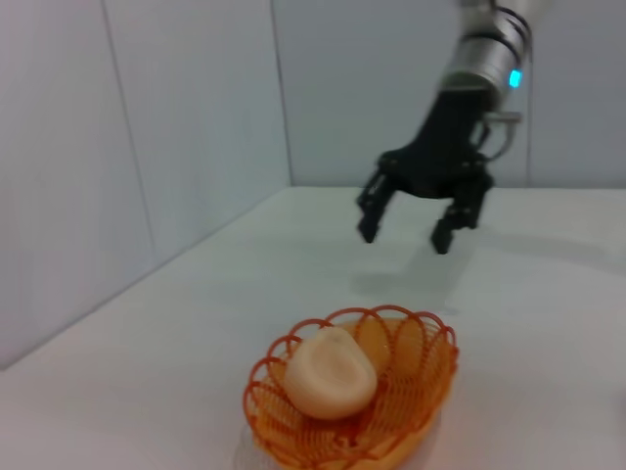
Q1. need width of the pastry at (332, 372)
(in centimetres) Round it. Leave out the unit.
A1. 6

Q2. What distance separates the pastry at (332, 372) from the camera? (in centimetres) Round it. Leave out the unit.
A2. 40

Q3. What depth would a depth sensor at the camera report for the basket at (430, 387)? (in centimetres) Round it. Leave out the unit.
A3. 41

